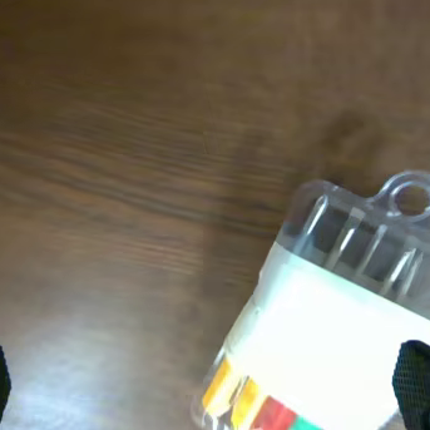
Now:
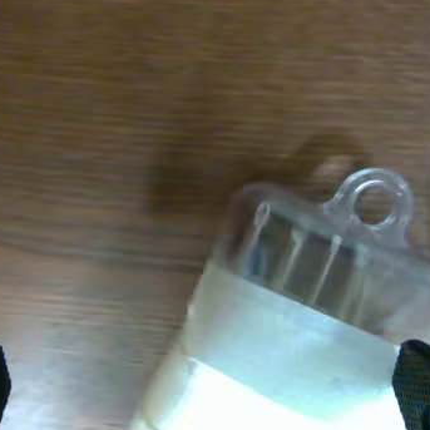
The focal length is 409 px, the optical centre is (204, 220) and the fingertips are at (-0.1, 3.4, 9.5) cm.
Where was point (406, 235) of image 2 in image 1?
out of view
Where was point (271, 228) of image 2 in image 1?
[327, 217]
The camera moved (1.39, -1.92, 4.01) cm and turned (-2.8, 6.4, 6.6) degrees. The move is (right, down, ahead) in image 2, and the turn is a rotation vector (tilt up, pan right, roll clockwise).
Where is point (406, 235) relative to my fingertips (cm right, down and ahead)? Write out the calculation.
Match in image 1: out of view, so can't triangulate
Depth ≈ 12.2 cm
Right of the camera = (x - centre x) × depth / focal length = (406 - 204) × 12.2 / 409 = 6.0 cm
Down from the camera = (y - centre y) × depth / focal length = (235 - 220) × 12.2 / 409 = 0.4 cm
From the fingertips = (right, down, depth) - fingertips = (6.0, 0.4, 12.2) - (-0.1, 3.4, 9.5) = (6.1, -3.0, 2.7) cm
Between the fingers? no
